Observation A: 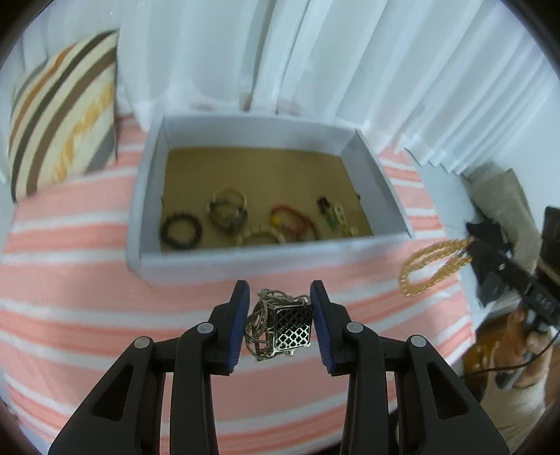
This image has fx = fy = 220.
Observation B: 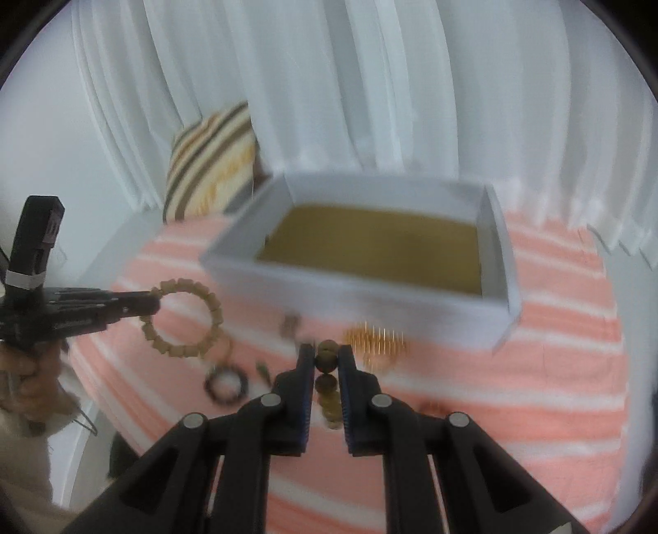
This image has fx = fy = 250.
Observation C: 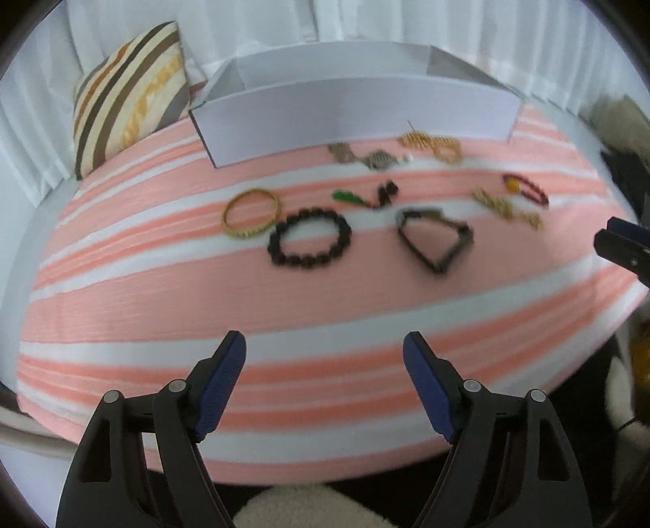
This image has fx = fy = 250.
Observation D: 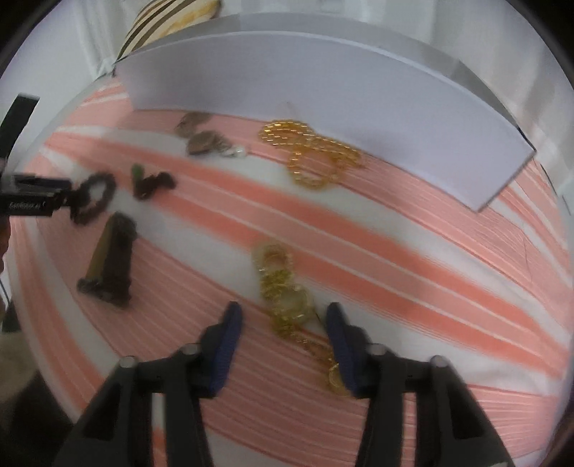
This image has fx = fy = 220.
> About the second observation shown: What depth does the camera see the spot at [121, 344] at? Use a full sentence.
Along the camera's viewing axis, the spot at [121, 344] is 42.7 cm out.
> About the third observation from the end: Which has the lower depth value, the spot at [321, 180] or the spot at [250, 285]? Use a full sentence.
Measured from the camera, the closer of the spot at [321, 180] and the spot at [250, 285] is the spot at [250, 285].
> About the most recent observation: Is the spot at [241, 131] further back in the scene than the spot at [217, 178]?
yep
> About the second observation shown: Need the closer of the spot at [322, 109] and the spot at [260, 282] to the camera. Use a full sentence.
Between the spot at [322, 109] and the spot at [260, 282], the one that comes first in depth is the spot at [260, 282].
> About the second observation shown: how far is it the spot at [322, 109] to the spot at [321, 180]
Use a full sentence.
The real-world distance between the spot at [322, 109] and the spot at [321, 180] is approximately 17.5 cm.
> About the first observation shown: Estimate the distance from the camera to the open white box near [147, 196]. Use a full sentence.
The camera sees the open white box near [147, 196] at a depth of 27.0 cm.
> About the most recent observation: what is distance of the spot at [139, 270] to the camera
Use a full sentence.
The spot at [139, 270] appears at a camera distance of 13.0 cm.
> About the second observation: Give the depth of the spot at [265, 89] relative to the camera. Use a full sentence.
The depth at the spot at [265, 89] is 46.8 cm.
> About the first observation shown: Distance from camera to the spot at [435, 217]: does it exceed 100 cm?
nope
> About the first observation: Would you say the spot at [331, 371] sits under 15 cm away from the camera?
yep
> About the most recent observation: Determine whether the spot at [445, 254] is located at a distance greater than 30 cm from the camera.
nope
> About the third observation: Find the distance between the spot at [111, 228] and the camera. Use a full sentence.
The spot at [111, 228] has a depth from the camera of 27.6 cm.
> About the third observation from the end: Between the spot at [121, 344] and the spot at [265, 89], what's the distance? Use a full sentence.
The 3D distance between the spot at [121, 344] and the spot at [265, 89] comes to 69.2 cm.
